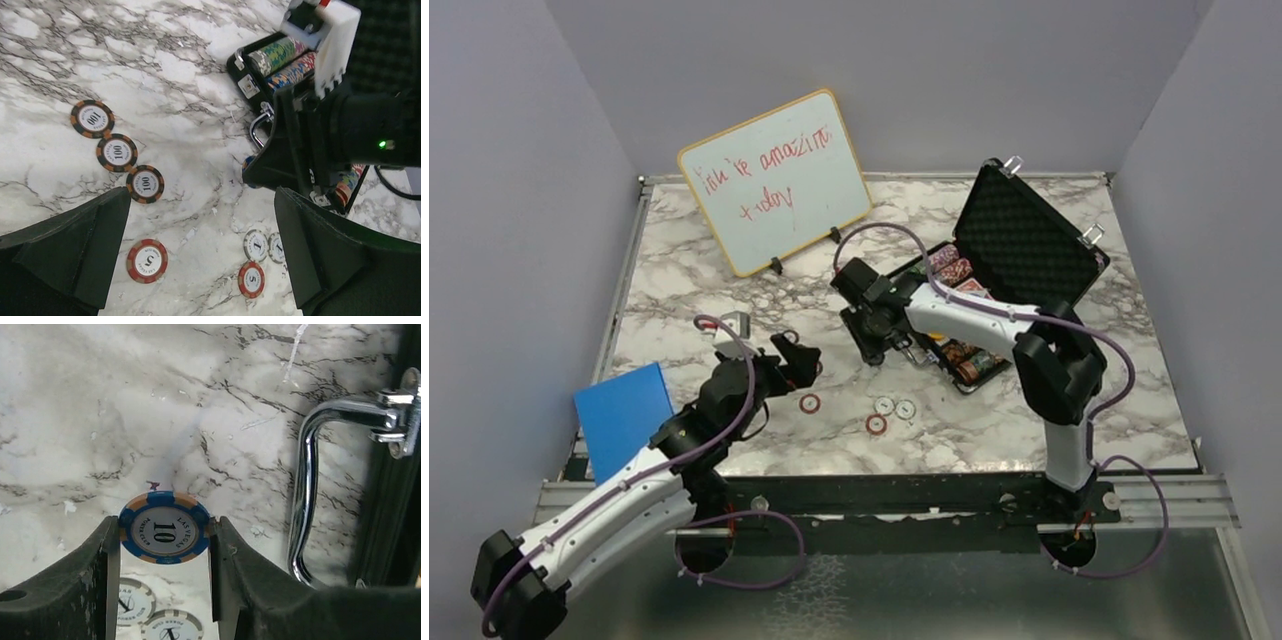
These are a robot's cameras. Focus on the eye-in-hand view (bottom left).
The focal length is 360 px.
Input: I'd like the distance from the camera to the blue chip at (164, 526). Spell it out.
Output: fifteen centimetres
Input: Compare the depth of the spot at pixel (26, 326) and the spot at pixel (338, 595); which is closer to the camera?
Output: the spot at pixel (338, 595)
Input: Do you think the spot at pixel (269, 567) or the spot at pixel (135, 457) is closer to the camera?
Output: the spot at pixel (269, 567)
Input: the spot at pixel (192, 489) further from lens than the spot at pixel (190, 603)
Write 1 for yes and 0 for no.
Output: 0
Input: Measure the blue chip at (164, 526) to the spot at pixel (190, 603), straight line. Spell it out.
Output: ten centimetres
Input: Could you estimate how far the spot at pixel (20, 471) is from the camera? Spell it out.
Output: seventeen centimetres
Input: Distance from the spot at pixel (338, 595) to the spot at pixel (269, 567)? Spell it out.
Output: six centimetres
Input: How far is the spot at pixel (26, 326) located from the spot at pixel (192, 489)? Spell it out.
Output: ten centimetres
